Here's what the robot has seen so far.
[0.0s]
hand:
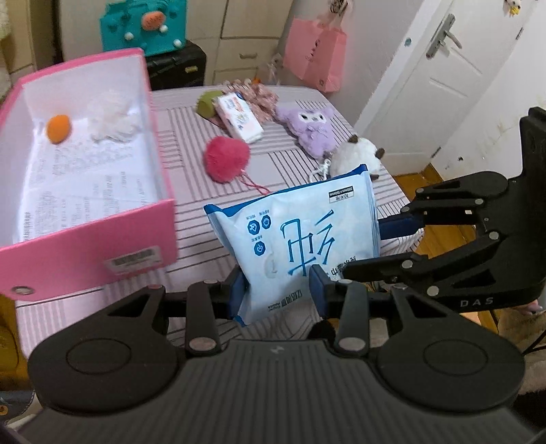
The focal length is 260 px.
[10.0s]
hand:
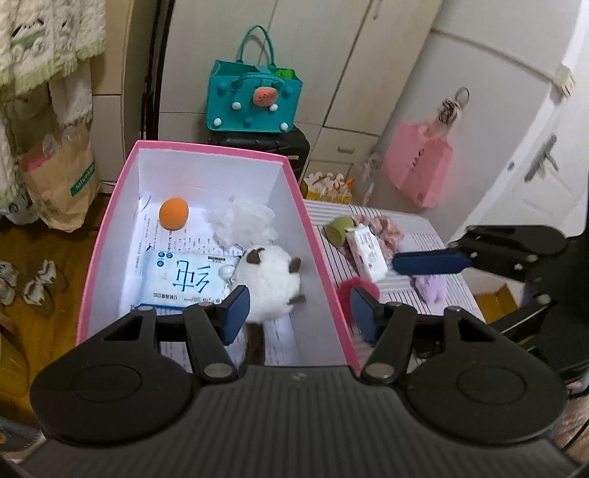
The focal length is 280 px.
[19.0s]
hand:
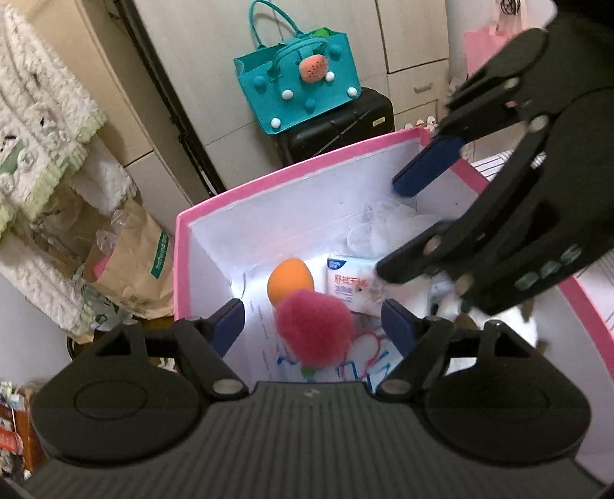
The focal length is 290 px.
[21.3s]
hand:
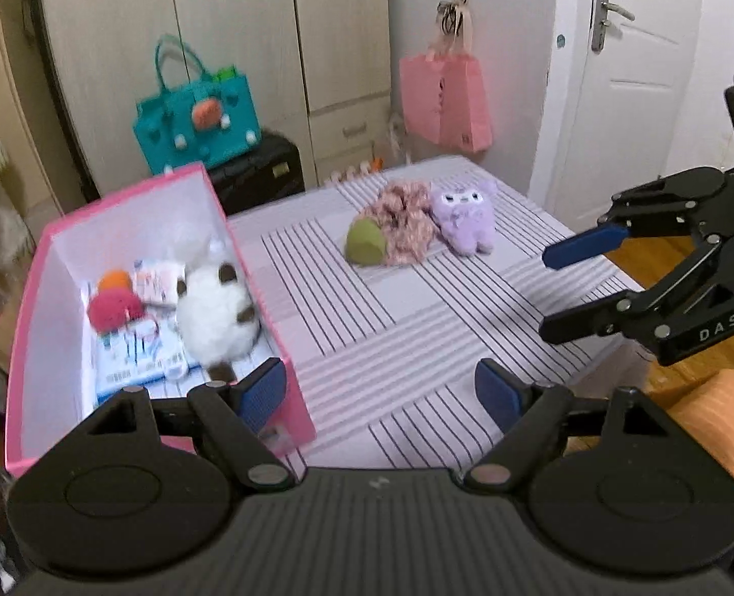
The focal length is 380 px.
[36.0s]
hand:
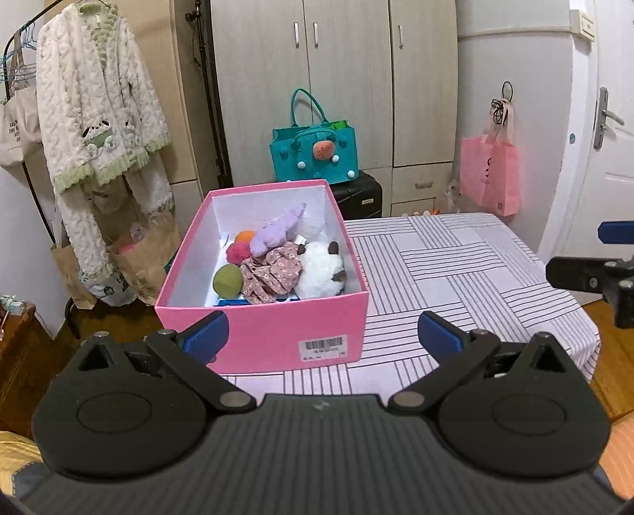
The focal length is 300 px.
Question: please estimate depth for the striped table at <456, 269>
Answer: It's roughly 43.3 centimeters from the lens.

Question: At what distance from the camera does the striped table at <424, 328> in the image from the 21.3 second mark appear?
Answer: It's 33.1 centimeters away.

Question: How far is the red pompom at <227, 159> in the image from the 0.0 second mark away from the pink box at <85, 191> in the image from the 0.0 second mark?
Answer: approx 17.9 centimeters

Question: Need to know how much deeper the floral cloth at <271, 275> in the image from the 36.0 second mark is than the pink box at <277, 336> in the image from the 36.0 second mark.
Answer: My estimate is 9.2 centimeters.

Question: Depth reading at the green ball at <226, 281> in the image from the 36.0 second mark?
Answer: It's roughly 36.3 centimeters from the lens.

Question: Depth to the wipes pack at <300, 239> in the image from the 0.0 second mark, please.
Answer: Maybe 15.3 centimeters.

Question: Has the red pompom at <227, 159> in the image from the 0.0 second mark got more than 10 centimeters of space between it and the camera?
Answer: Yep

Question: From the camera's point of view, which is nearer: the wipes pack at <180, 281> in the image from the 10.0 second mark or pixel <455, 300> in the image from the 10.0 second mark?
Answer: The wipes pack at <180, 281> in the image from the 10.0 second mark is closer.

